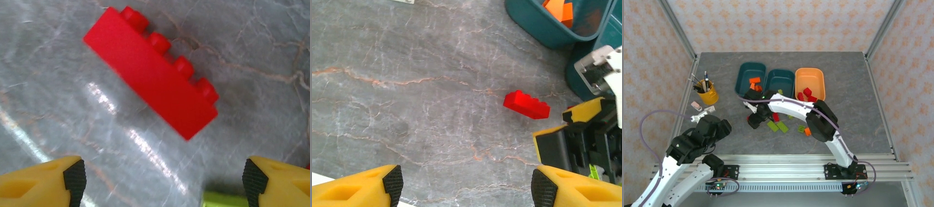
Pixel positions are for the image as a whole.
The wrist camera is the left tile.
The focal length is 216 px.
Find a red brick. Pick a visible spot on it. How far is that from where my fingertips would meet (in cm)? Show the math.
Where the fingertips would meet: at (163, 165), depth ≈ 9.3 cm
Red brick: at (149, 84), depth ≈ 9.1 cm
Forward = object depth - fingertip depth = 9.1 - 9.3 = -0.2 cm
Right of the fingertips ≈ -0.6 cm
Down from the fingertips ≈ -3.5 cm
Distance = √(forward² + right² + down²) = √((-0.2)² + (-0.6)² + (-3.5)²) = 3.6 cm
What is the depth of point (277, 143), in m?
0.12
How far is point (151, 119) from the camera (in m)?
0.13
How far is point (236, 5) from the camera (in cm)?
10.9
